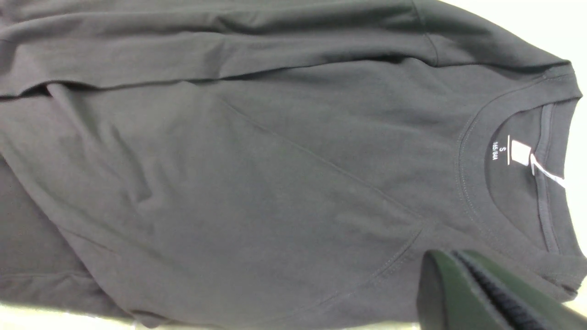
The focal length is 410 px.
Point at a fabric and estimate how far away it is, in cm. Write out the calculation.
Location: (245, 139)
Endpoints: (8, 164), (563, 164)
Span in the image = 563 − 8 = 555 px
Actual span ≈ 47.6 cm
Distance = focal length × actual span ÷ span in the image = 410 × 47.6 ÷ 555 = 35.2 cm
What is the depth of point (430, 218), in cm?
34.6
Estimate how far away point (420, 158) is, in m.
0.372
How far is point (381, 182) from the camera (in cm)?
35.8
